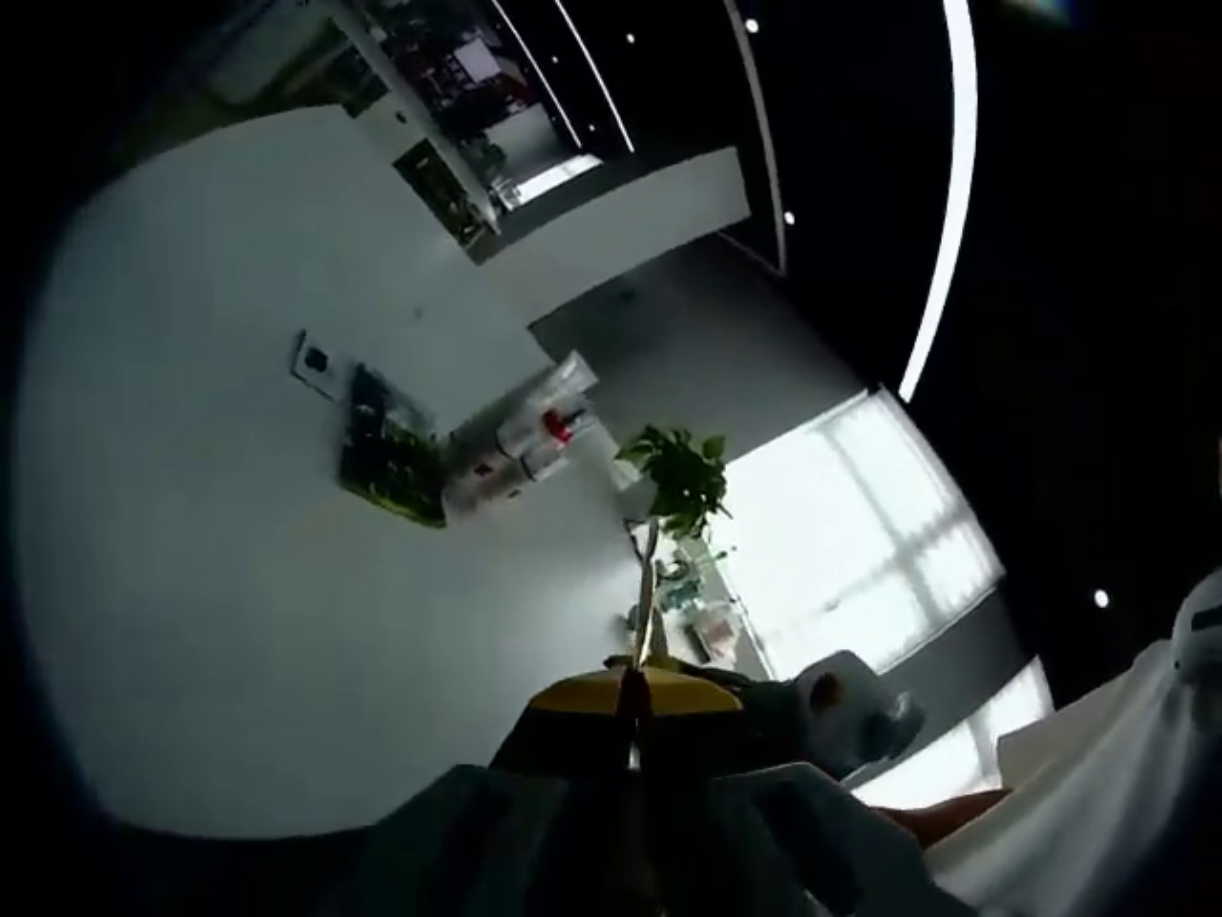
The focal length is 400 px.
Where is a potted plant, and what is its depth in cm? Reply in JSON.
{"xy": [678, 478], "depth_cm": 121.7}
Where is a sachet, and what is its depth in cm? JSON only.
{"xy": [715, 633], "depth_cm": 137.5}
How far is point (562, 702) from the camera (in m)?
0.09
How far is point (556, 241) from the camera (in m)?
2.39
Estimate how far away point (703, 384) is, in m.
2.95
